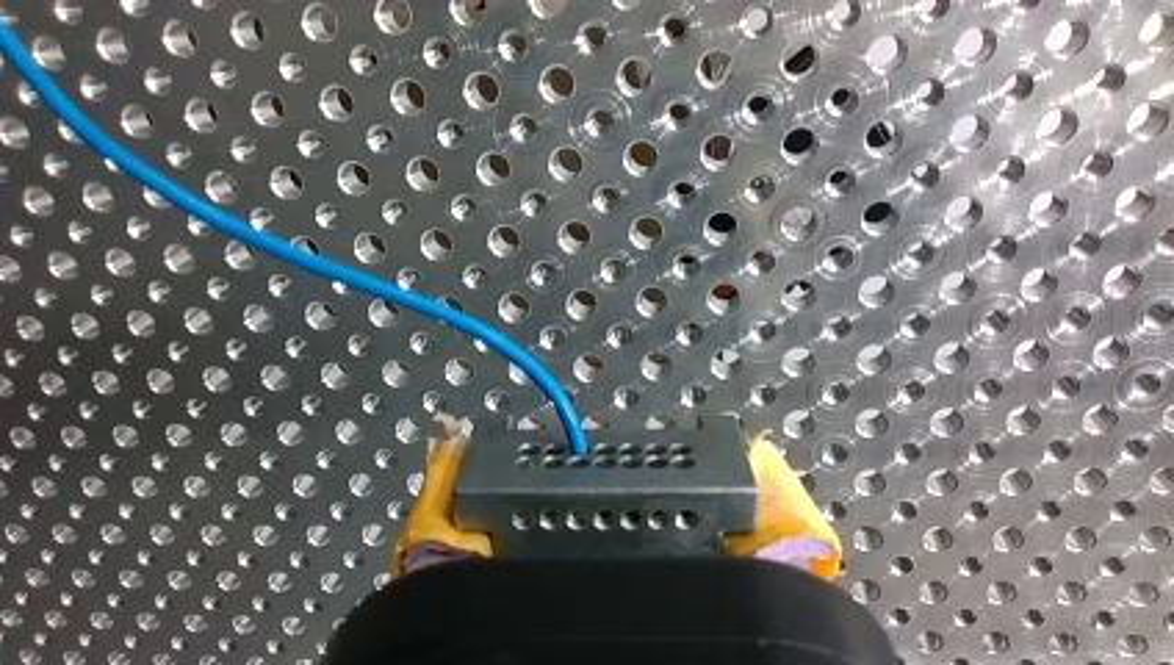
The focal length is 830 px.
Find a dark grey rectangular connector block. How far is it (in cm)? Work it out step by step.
Position in the image: (640, 500)
Edge pixels: (456, 499), (755, 484)
Span in pixels = √((755 − 456)² + (499 − 484)²) = 299 px
Physical span ≈ 4.0 cm
Distance from the camera = focal length × physical span ÷ span in pixels = 830 × 4.0 ÷ 299 = 11.1 cm
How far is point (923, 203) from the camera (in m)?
0.213
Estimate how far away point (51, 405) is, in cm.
28.1
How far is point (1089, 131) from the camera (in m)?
0.201
